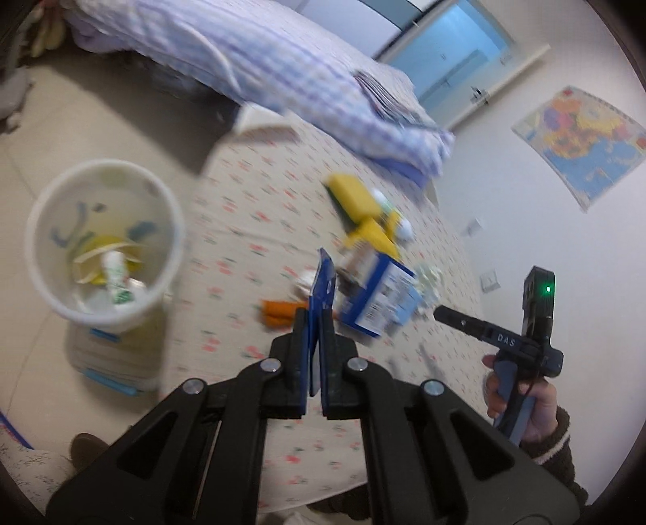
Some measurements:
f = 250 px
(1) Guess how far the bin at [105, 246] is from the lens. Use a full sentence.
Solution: The bin at [105, 246] is at a depth of 0.259 metres.
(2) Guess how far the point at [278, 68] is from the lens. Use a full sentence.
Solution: The point at [278, 68] is at a depth of 0.448 metres.
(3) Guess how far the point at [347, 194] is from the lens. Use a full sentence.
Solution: The point at [347, 194] is at a depth of 0.366 metres.
